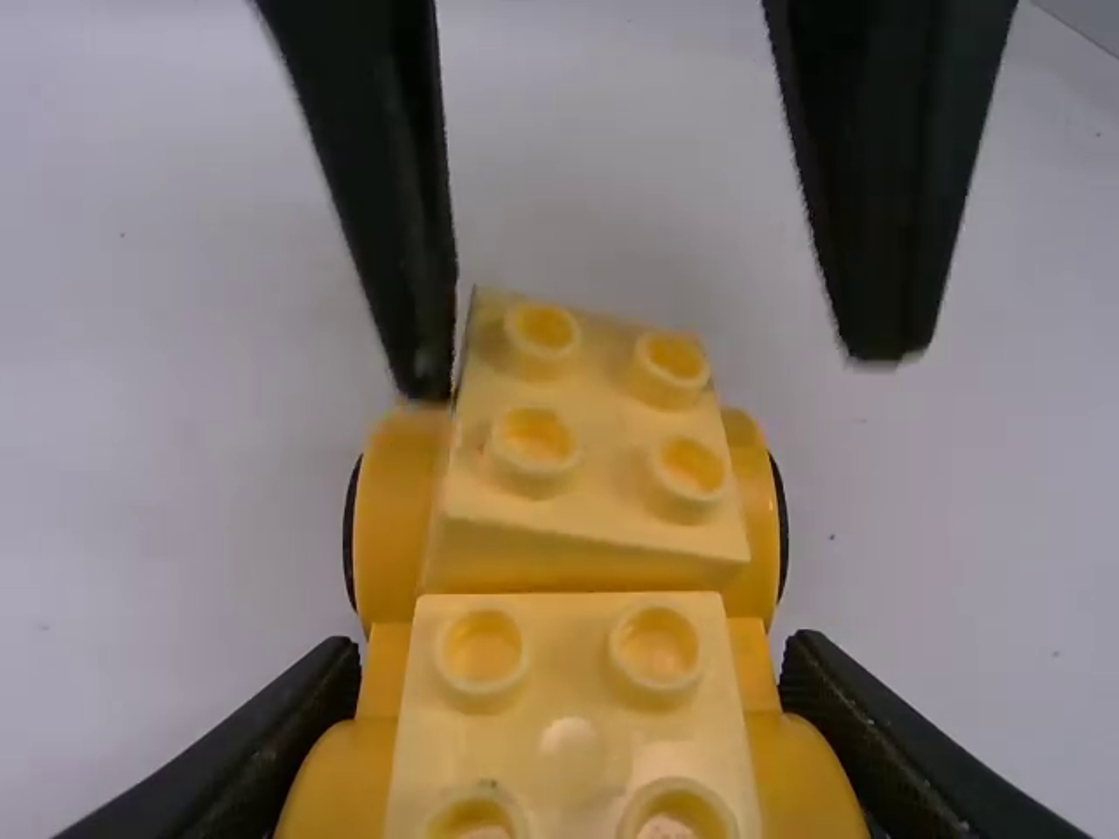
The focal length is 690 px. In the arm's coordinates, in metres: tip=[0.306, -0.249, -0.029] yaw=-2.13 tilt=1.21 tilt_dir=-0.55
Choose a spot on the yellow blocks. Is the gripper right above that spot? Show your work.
Yellow blocks: at (576, 750)
Going straight down, the gripper lands at: (578, 673)
Offset right in the image ~ 0.001 m
Offset up in the image ~ -0.021 m
Image right, in the arm's axes = (cos(yaw), sin(yaw)) = (cos(-2.13), sin(-2.13)) = (-0.531, -0.848)
Image up, in the arm's axes = (-sin(yaw), cos(yaw)) = (0.848, -0.531)
Move = offset right * image right + offset up * image up = 0.001 * (-0.531, -0.848) + (-0.021) * (0.848, -0.531) = (-0.018, 0.010) m
Target = tip + move = (0.306, -0.249) + (-0.018, 0.010) = (0.288, -0.239) m
Distance to move = sqrt((-0.018)**2 + 0.010**2) = 0.021 m
Lined up (within 0.02 m)? 0.021 >= 0.02, so no
